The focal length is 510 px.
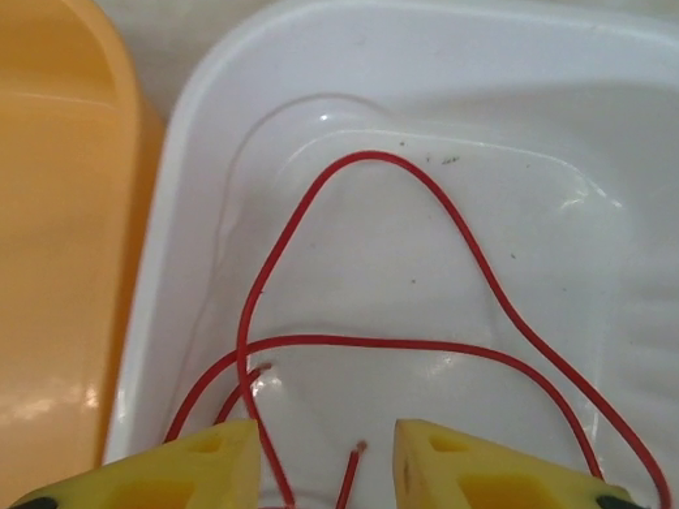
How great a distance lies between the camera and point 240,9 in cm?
20.4

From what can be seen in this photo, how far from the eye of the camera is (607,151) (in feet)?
0.574

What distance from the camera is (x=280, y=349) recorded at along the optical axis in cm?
18.8

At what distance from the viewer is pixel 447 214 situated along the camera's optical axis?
191mm

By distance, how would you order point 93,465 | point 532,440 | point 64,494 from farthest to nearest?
point 532,440, point 93,465, point 64,494

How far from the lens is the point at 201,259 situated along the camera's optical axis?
0.507ft

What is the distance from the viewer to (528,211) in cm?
18.9

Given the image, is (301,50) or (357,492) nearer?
(301,50)

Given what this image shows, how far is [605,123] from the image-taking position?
16.4 cm

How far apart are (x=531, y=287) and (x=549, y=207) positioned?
0.030 meters

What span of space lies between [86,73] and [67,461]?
5.59 inches

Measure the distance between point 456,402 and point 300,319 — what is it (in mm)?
64

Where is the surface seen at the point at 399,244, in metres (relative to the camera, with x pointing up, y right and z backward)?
(0.004, 0.022, -0.190)

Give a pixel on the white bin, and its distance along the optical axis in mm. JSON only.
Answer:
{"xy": [428, 38], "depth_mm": 145}

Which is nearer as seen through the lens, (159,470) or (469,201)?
(159,470)

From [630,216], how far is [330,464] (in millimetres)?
138

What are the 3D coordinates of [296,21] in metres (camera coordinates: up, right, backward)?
(0.062, -0.012, -0.136)

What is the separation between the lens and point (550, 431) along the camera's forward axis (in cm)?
18.2
